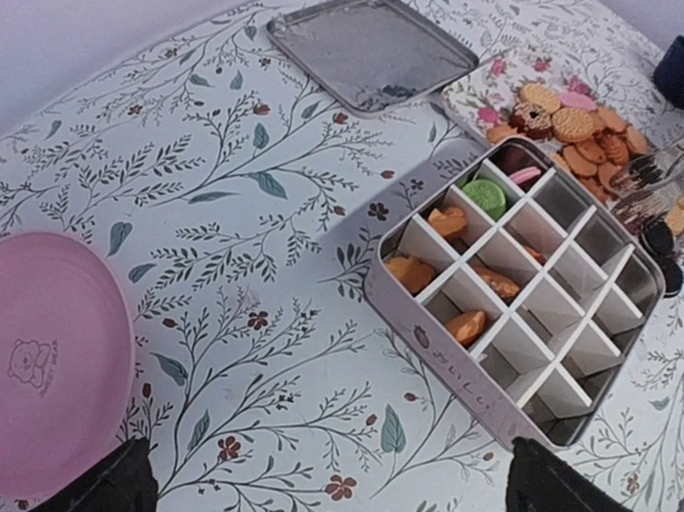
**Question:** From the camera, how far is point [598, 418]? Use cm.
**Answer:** 27.3 cm.

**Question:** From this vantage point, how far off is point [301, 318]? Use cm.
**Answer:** 29.0 cm.

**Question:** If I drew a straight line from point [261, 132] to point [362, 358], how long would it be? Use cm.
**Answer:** 21.4 cm.

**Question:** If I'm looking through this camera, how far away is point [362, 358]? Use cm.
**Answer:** 28.1 cm.

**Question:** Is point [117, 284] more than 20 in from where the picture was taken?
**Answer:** No.

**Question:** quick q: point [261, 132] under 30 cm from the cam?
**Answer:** No.

